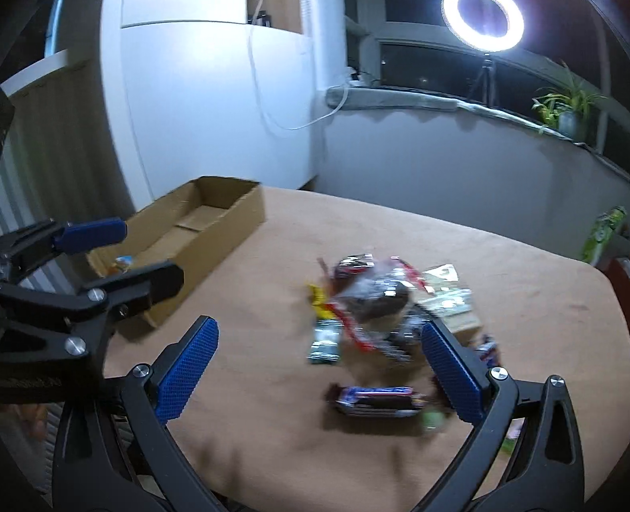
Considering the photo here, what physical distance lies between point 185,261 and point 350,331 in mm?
192

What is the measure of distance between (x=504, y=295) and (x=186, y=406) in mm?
364

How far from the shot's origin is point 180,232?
0.372m

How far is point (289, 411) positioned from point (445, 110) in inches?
30.83

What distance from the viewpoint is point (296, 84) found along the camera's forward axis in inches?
23.59

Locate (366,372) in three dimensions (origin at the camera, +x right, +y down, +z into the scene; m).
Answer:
(0.043, 0.100, 0.190)

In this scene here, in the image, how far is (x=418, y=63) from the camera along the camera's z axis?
0.995 meters

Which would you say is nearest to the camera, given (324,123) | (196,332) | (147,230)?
(196,332)

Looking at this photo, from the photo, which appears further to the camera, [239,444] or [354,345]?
[354,345]

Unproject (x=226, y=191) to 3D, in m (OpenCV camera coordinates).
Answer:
(-0.155, -0.112, 0.400)

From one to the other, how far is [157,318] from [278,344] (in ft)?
0.466

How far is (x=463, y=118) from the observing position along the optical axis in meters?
0.539

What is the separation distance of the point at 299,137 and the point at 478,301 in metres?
0.683

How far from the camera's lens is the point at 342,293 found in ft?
0.660

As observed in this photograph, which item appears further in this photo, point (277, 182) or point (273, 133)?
point (277, 182)

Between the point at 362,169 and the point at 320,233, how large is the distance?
1.755 ft

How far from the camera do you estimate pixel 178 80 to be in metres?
0.299

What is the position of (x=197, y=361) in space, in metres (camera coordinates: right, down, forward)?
(-0.048, 0.043, 0.085)

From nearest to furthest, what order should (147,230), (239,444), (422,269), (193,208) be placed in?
1. (239,444)
2. (422,269)
3. (147,230)
4. (193,208)

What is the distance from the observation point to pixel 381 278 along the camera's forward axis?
193 millimetres

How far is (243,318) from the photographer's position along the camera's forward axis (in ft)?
0.795

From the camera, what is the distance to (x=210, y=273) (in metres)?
0.298

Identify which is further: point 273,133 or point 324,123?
point 324,123
